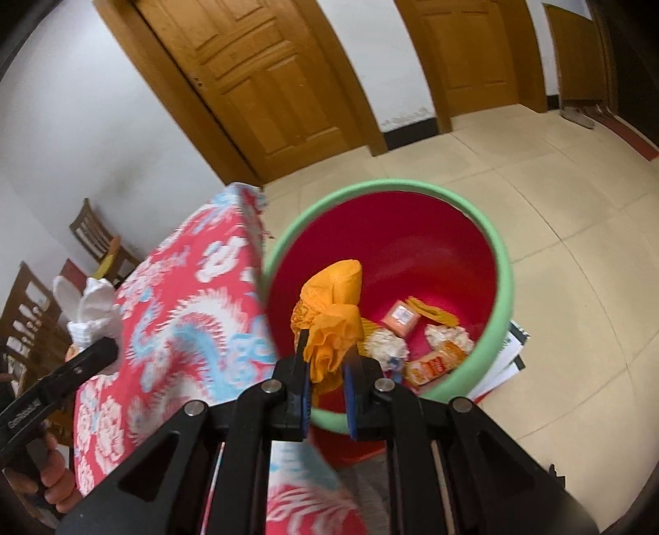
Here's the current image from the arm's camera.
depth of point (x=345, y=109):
1.32 m.
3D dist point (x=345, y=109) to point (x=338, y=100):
0.08 m.
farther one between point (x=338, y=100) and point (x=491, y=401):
Point (x=338, y=100).
